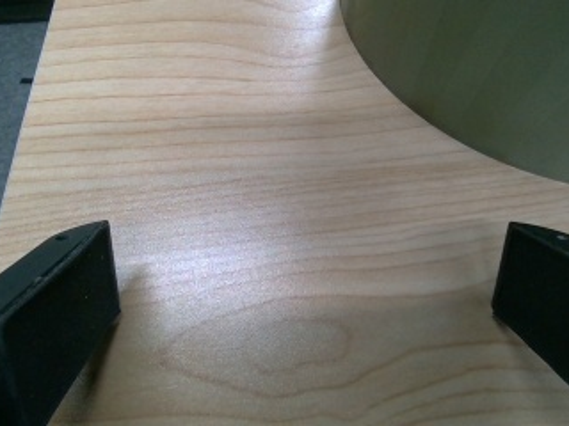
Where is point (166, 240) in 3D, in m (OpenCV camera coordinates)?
(-0.032, 0.008, 0.104)

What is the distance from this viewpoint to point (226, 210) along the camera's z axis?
10.9 cm

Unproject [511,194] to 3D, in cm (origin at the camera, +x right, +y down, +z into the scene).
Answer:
(6.6, -0.5, 11.5)

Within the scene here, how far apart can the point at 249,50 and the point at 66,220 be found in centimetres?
8.3

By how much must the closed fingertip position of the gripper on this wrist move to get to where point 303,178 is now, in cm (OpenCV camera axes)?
(0.0, -1.8, 0.0)

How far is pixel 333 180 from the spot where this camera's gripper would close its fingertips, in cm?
1.9

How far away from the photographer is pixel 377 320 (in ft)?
0.32

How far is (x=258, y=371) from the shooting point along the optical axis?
3.60 inches

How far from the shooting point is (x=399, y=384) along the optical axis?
0.09 metres

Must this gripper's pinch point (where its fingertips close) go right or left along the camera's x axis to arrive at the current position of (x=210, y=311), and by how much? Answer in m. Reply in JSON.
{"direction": "left", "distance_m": 0.024}

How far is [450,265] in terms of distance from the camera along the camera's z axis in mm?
105

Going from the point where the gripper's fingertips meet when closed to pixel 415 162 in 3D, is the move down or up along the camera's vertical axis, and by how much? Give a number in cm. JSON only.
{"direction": "up", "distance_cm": 2.3}

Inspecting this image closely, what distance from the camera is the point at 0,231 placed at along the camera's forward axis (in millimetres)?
103

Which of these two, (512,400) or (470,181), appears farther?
(470,181)

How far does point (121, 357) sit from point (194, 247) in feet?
0.11

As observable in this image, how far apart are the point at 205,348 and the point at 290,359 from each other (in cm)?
2.1

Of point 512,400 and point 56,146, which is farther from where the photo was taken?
point 56,146

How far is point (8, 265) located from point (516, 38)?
0.14 meters

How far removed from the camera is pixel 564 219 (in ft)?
0.37

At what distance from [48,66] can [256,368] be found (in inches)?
4.81

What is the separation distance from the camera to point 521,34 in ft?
0.29

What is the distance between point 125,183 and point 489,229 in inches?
4.13

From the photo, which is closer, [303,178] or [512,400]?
[512,400]

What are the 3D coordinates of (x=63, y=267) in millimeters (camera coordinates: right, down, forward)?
(-38, 9, 64)

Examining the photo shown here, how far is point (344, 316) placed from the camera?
0.10 metres
